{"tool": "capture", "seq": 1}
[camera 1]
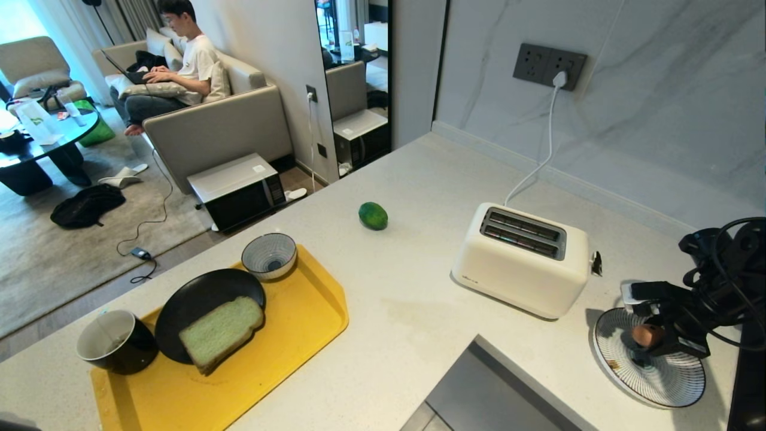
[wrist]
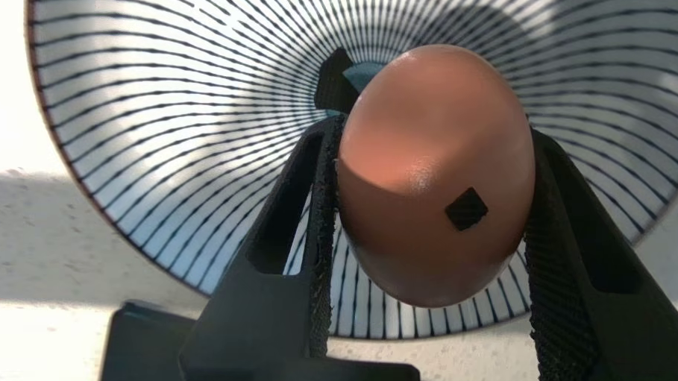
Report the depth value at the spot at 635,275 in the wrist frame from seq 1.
8.0 cm
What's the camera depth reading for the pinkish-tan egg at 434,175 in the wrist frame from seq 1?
9.3 cm
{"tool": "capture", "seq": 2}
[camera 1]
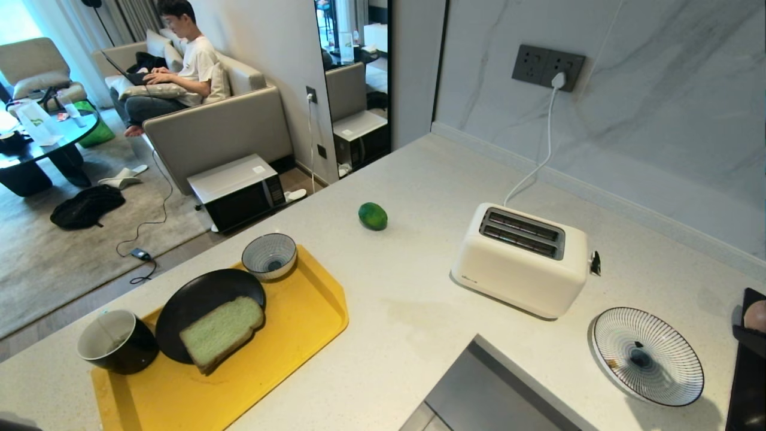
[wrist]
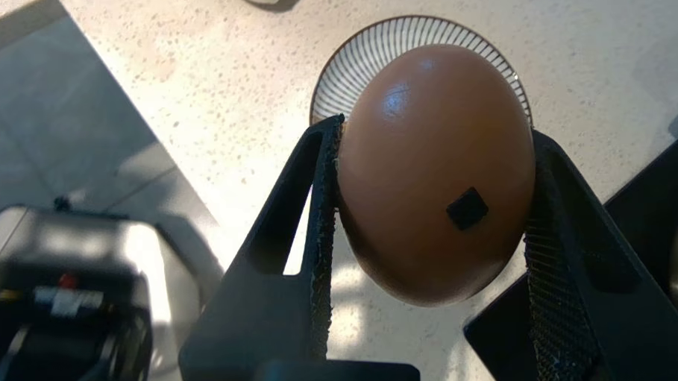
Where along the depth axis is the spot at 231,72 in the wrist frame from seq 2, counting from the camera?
37.0 cm
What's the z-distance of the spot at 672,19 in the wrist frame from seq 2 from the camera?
44.1 cm
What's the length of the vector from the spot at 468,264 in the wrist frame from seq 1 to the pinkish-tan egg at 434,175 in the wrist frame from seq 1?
2.2 cm
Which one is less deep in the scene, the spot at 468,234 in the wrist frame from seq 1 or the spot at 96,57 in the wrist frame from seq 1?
the spot at 468,234 in the wrist frame from seq 1
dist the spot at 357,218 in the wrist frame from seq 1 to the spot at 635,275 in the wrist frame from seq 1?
5.5 cm
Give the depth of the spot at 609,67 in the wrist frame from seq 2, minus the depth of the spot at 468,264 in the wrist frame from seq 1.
32.3 cm
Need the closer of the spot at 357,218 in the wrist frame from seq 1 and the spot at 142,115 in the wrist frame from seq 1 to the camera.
the spot at 357,218 in the wrist frame from seq 1
